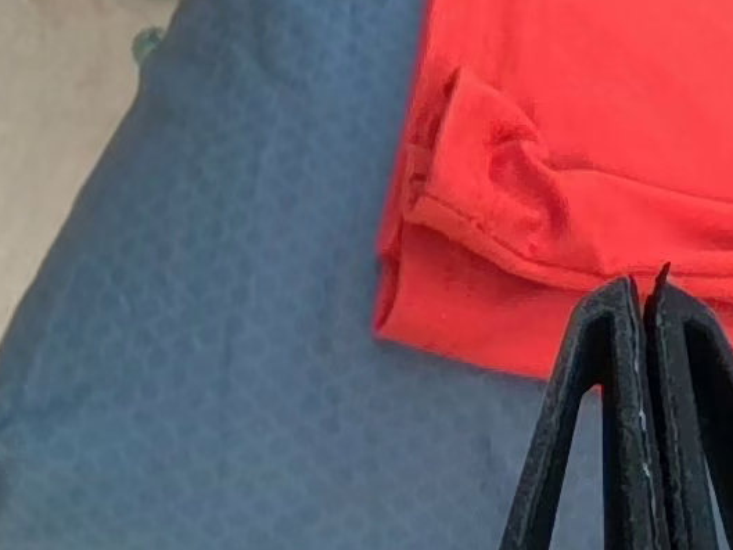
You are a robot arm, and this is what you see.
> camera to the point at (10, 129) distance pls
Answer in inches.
That's 36.5 in.
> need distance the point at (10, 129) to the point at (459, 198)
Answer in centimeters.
Around 76.8 cm.
